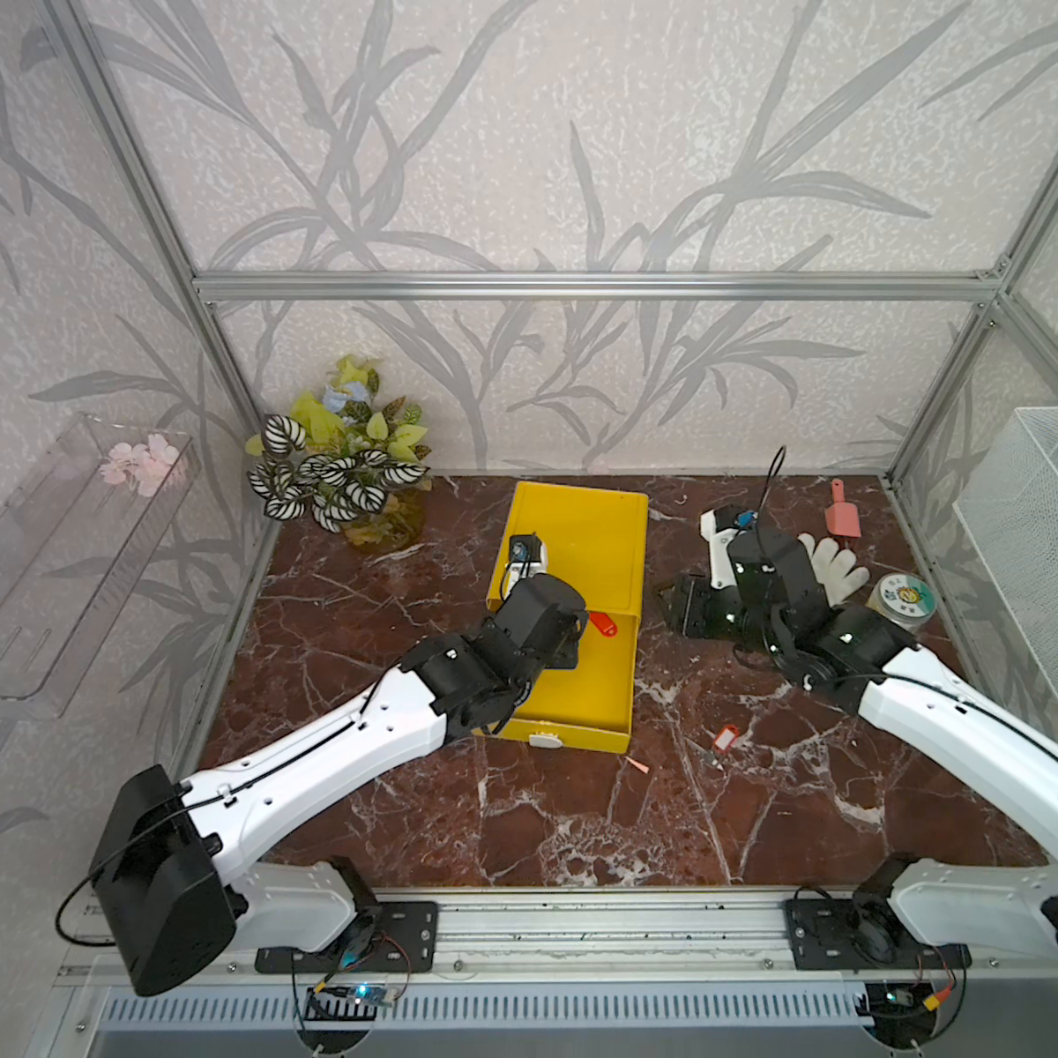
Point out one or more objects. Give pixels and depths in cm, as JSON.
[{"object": "pink plastic scoop", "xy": [844, 521], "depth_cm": 113.2}]
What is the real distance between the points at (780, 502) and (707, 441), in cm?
17.5
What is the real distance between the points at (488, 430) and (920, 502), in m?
0.82
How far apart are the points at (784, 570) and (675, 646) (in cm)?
46.7
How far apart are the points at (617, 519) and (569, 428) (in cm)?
37.2
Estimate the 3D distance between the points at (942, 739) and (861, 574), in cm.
63.4
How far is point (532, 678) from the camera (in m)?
0.61
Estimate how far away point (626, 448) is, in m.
1.24
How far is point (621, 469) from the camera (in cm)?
125.8
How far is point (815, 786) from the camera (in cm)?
86.7
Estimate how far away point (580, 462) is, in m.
1.26
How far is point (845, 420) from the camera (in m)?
1.19
